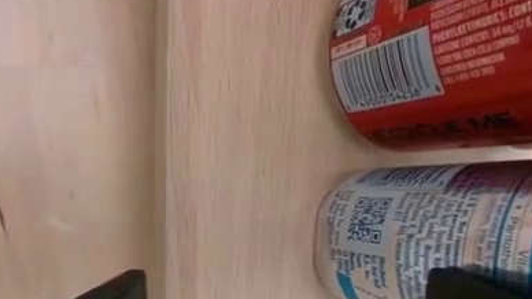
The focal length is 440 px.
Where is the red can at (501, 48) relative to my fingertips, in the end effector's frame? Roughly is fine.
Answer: The TCP reaches the red can at (501, 48) after a tool-frame translation of 4 centimetres right, 5 centimetres up and 1 centimetre forward.
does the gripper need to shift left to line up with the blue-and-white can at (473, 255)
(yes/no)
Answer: No
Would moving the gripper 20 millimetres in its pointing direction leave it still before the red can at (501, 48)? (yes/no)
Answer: No
